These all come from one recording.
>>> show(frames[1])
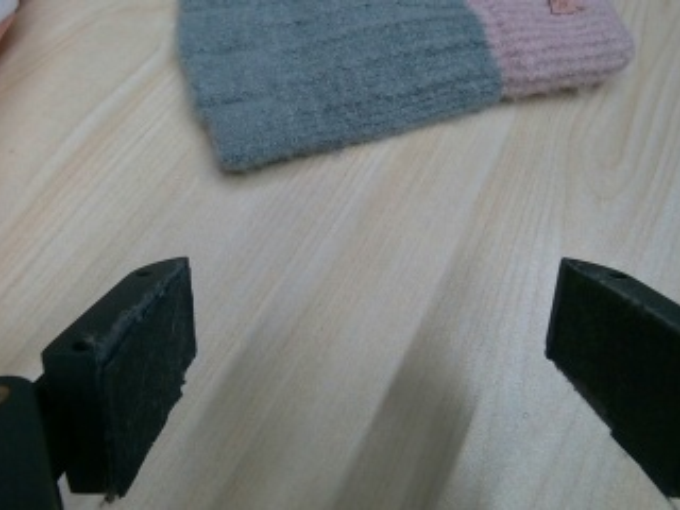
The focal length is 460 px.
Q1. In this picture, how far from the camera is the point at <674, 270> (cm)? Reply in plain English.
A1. The photo places the point at <674, 270> at a depth of 15 centimeters.

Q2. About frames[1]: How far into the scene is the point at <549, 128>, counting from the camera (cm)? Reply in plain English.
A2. Relative to the camera, the point at <549, 128> sits at a depth of 17 centimeters.

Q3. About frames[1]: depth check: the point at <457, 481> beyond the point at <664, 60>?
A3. No.

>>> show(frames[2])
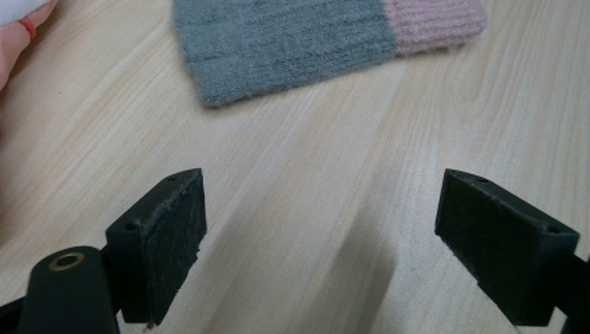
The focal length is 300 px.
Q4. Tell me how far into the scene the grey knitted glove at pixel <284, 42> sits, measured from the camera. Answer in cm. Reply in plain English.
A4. Seen from the camera, the grey knitted glove at pixel <284, 42> lies at a depth of 15 centimeters.

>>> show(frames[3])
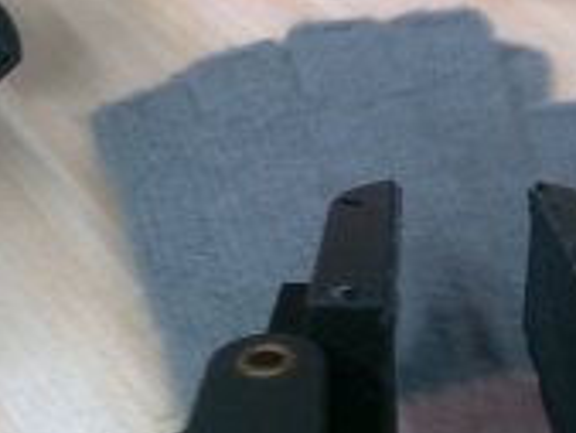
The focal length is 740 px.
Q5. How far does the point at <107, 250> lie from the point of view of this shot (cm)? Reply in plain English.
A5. The point at <107, 250> sits 18 centimeters from the camera.

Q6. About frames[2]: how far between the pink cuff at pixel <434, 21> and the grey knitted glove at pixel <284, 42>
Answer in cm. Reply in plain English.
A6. The distance separating the pink cuff at pixel <434, 21> and the grey knitted glove at pixel <284, 42> is roughly 8 centimeters.

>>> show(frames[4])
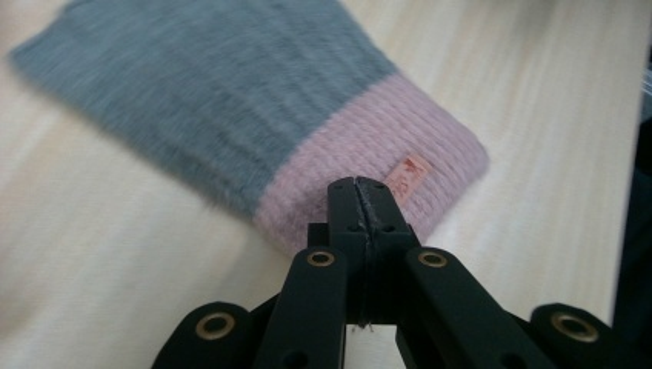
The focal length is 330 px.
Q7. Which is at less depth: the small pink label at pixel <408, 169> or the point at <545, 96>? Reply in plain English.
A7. Weighing the small pink label at pixel <408, 169> against the point at <545, 96> for camera distance, the nearer is the small pink label at pixel <408, 169>.

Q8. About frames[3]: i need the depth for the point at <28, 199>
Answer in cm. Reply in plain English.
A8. From where the picture was taken, the point at <28, 199> is about 19 centimeters away.

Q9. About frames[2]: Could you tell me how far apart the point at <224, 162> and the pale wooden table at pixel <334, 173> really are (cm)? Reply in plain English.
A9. The point at <224, 162> and the pale wooden table at pixel <334, 173> sit about 5 centimeters from each other.

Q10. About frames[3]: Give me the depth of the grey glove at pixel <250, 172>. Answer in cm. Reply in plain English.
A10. The distance between the lens and the grey glove at pixel <250, 172> is 17 centimeters.

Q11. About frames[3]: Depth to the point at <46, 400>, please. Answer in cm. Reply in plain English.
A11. The estimated depth of the point at <46, 400> from the camera is 16 centimeters.

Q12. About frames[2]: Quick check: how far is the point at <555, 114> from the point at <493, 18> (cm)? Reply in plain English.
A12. The point at <555, 114> and the point at <493, 18> are 7 centimeters apart.

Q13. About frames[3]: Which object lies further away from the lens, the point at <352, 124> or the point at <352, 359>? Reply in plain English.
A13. Looking at the point at <352, 124> and the point at <352, 359>, the one further back is the point at <352, 124>.

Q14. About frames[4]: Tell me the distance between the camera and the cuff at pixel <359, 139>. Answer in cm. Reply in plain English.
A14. The cuff at pixel <359, 139> sits 12 centimeters from the camera.

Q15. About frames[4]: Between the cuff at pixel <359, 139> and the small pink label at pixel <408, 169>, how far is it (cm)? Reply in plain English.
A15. The Euclidean distance from the small pink label at pixel <408, 169> to the cuff at pixel <359, 139> measures 2 centimeters.

